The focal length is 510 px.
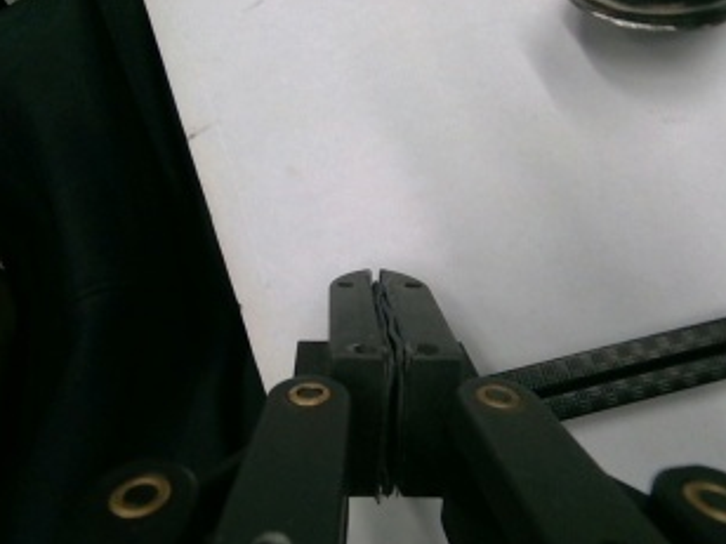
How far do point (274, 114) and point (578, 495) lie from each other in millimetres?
114

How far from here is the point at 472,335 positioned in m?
0.11

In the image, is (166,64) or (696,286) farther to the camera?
(166,64)

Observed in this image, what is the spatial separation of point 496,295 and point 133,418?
14.4 cm

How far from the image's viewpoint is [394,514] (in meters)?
0.09

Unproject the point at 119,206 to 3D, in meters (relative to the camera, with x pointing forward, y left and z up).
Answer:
(0.201, 0.099, 0.027)

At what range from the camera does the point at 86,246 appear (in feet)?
0.62

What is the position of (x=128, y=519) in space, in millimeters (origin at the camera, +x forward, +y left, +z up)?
(50, 24, -25)

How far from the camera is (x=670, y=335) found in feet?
0.35

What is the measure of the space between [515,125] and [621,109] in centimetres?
2.4

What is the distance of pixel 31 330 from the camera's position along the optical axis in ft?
0.60

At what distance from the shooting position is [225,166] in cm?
13.2

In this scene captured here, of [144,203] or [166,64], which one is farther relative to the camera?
[144,203]

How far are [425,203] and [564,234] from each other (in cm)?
3.1

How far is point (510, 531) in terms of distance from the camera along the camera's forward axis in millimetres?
52

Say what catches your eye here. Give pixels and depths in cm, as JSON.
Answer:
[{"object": "black chopsticks", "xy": [672, 349], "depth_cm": 10.6}]

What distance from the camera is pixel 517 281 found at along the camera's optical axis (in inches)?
4.48

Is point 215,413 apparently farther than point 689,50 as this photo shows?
Yes
